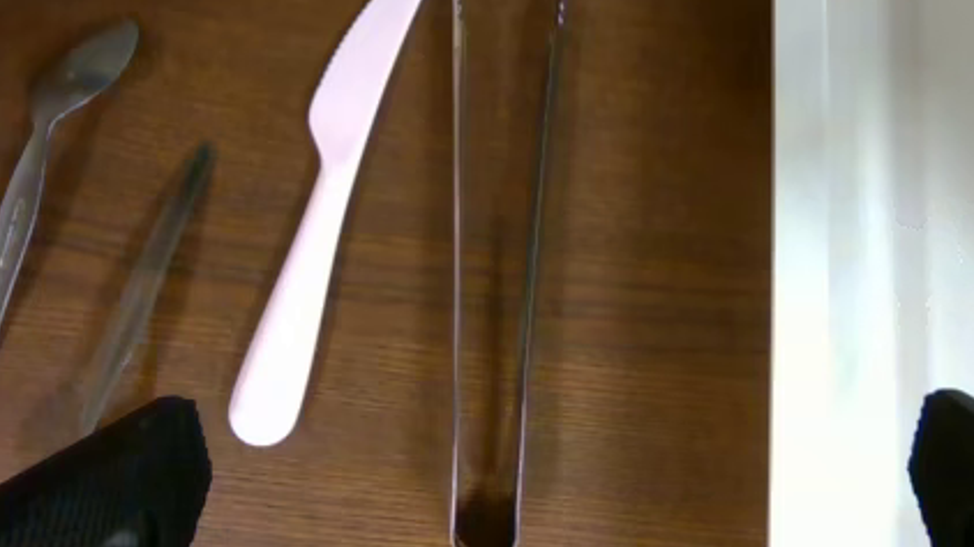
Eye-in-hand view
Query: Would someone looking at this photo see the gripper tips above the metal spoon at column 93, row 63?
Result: no
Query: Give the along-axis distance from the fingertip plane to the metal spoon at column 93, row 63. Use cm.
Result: about 17.4 centimetres
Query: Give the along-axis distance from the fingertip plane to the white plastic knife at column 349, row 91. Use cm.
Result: about 17.7 centimetres
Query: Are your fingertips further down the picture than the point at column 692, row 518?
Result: no
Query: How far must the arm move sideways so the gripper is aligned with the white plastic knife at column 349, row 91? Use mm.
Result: left by 75 millimetres
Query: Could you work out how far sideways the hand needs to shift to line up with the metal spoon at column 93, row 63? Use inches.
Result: left by 6.4 inches
